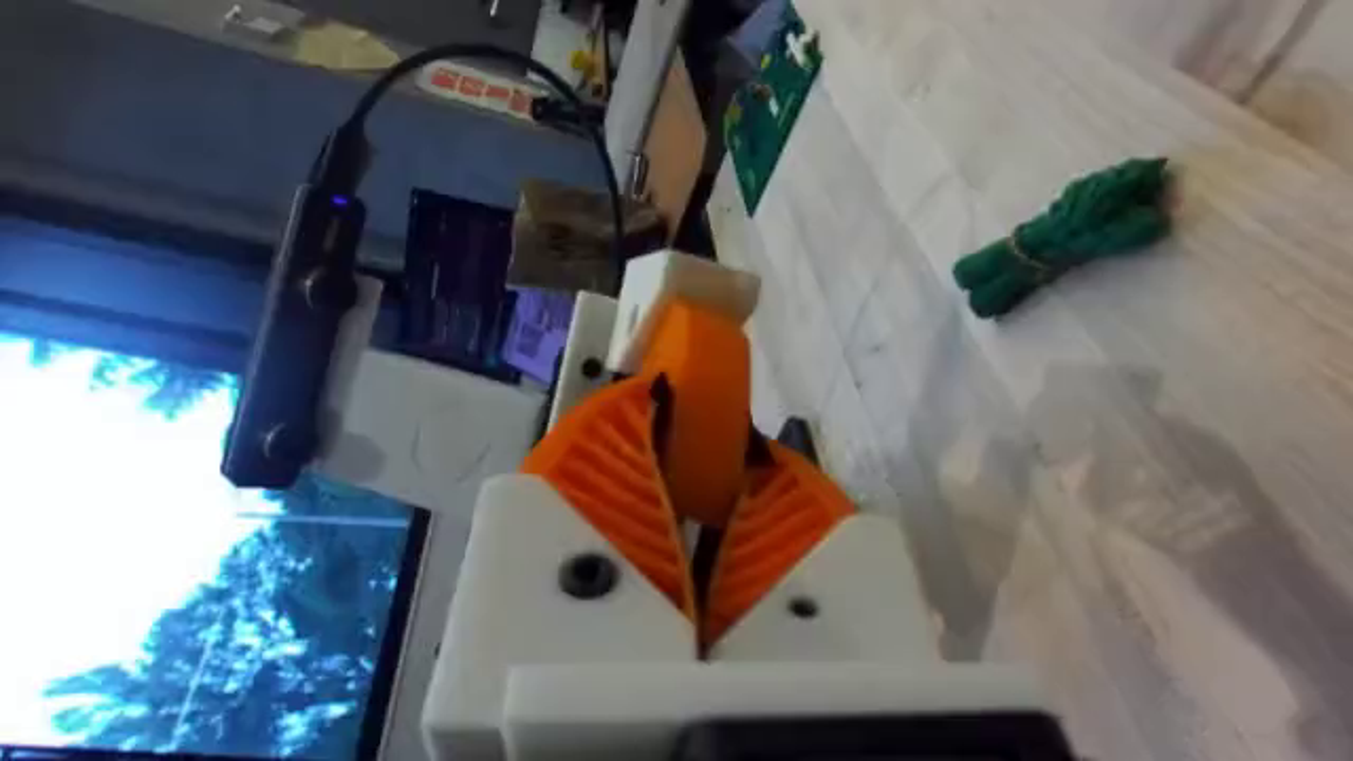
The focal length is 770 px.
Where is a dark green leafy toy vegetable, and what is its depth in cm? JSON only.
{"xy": [1068, 233], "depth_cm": 29.6}
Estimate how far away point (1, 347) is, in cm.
278.0
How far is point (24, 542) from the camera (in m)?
2.812
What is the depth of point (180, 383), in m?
2.926
